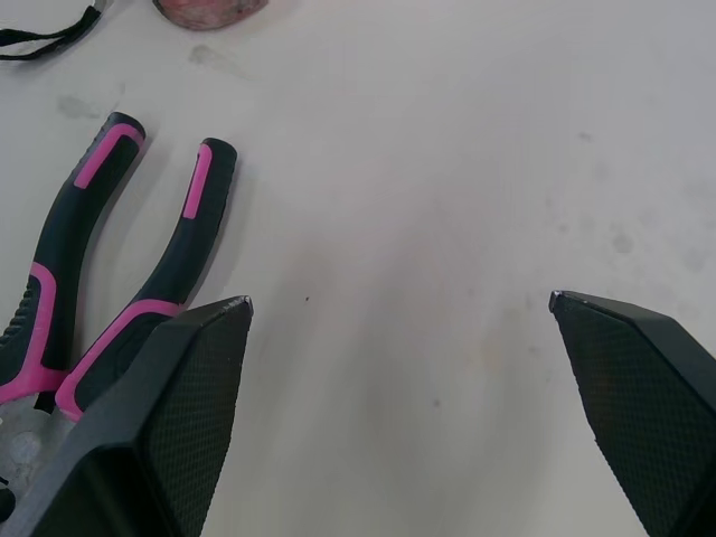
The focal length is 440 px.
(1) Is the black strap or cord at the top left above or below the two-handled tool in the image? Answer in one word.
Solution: Above
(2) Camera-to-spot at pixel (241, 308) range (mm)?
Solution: 95 mm
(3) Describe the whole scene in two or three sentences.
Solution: Two dark gripper fingers with textured inner faces reach in from the lower left and right over a pale, slightly marked surface. On the left lies a pair of pliers with black and pink handles, partly hidden by the left finger. A black strap and part of a reddish object show at the top left edge.
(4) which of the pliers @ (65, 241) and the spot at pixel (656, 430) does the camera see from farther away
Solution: the pliers @ (65, 241)
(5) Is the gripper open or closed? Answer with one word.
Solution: Open
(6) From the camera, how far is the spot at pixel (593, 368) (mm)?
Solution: 86 mm
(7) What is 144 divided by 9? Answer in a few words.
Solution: It is 16.
